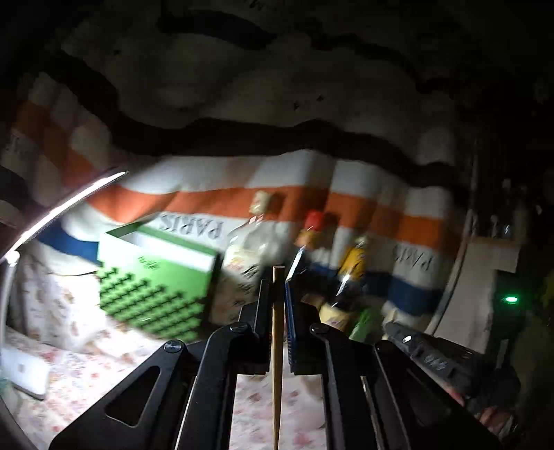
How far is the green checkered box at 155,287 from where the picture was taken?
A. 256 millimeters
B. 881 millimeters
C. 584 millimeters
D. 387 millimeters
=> A
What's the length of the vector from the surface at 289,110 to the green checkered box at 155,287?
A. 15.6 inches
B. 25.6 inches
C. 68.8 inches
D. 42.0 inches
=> A
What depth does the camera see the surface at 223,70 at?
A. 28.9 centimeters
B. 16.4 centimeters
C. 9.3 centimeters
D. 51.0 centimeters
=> A
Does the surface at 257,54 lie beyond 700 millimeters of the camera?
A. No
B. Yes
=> A
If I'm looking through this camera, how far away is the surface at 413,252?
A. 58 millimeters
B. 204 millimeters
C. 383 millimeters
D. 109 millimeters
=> C
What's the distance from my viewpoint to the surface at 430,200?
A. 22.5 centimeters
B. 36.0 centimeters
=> B
